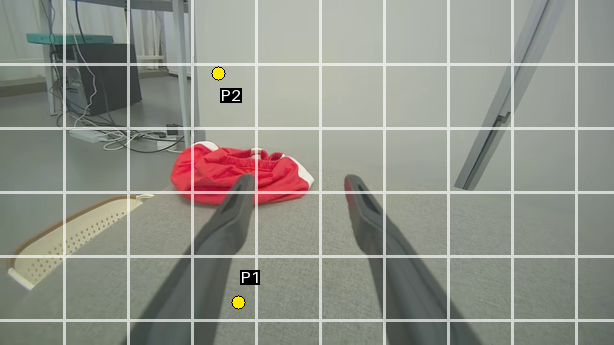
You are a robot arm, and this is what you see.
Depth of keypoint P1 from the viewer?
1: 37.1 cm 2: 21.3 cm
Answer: 2: 21.3 cm
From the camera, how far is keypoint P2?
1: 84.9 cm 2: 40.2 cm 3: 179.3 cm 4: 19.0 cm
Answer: 1: 84.9 cm
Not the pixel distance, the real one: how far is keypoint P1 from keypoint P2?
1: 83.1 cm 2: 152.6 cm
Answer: 1: 83.1 cm
